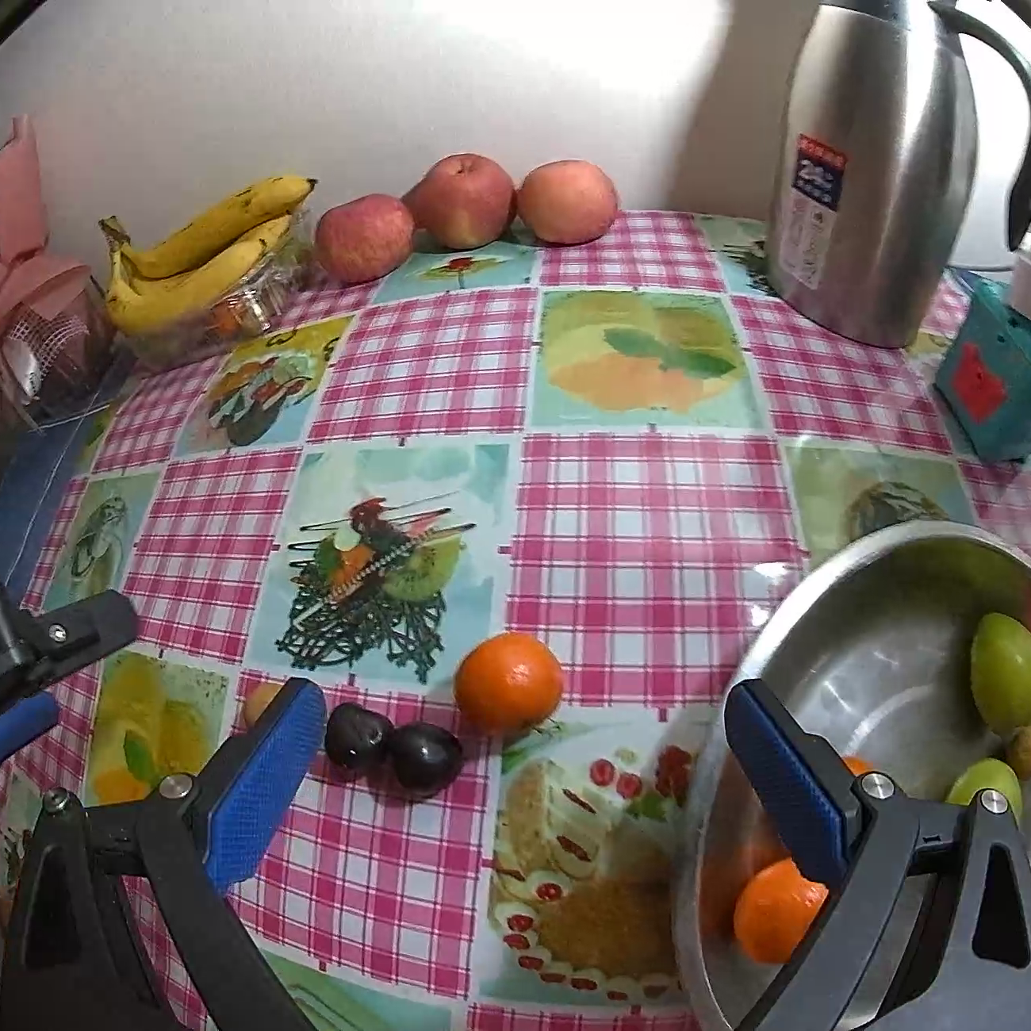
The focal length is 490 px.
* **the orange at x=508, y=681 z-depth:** 147mm.
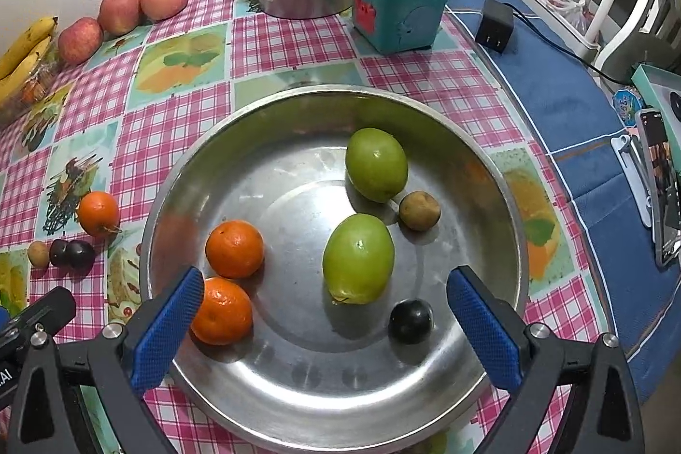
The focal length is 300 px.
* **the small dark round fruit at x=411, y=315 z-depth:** 144mm.
